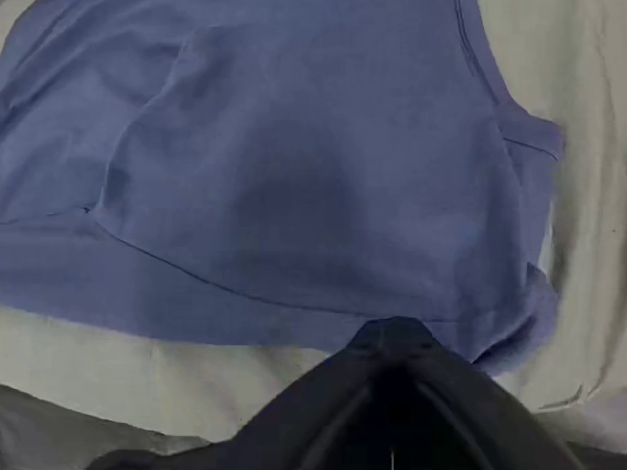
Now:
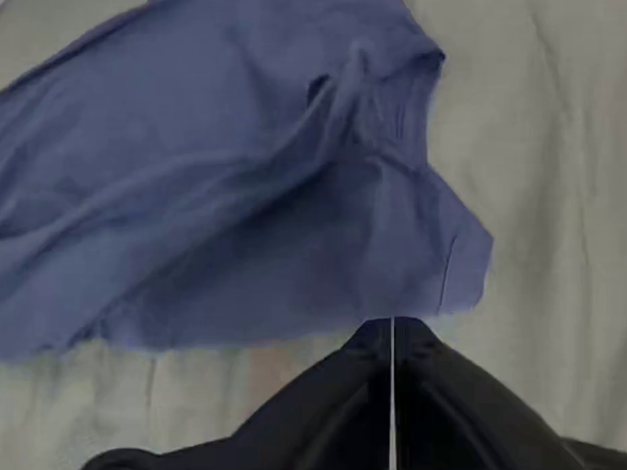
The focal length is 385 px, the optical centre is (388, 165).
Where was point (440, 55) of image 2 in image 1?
out of view
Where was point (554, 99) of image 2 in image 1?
out of view
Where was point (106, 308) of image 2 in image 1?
[177, 95]
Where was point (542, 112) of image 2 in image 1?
out of view
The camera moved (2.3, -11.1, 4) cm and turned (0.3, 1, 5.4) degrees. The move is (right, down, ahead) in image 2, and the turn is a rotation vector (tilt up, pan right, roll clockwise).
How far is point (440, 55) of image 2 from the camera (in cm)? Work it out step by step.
Match in image 1: out of view, so can't triangulate
Depth: about 23.0 cm
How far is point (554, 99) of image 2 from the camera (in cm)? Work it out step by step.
Match in image 1: out of view, so can't triangulate
Depth: about 21.0 cm
